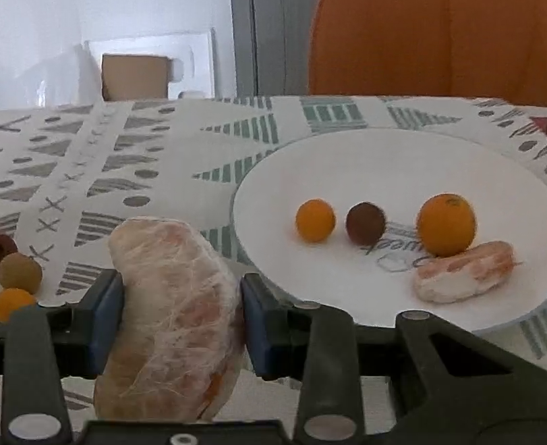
Q1. Tell me how far into the scene the spot at (254, 134) sits, measured from the camera. [centimeters]
A1. around 45.3 cm

Q2. The spot at (114, 84) and the spot at (504, 342): which is further from the camera?
A2. the spot at (114, 84)

Q3. Which is nearer to us in this shot, the spot at (75, 280) or the spot at (19, 80)?
A3. the spot at (75, 280)

Q4. depth from camera for the spot at (259, 169)
[centimeters]
A4. around 33.0 cm

Q5. Straight-line distance, the spot at (254, 134) to the spot at (206, 305)? [centimeters]
A5. around 33.9 cm

Q6. Next, the distance between the spot at (259, 169) and the spot at (19, 80). [centimeters]
A6. around 167.2 cm

Q7. What's the camera's distance to the spot at (206, 305)? [centimeters]
A7. around 12.9 cm

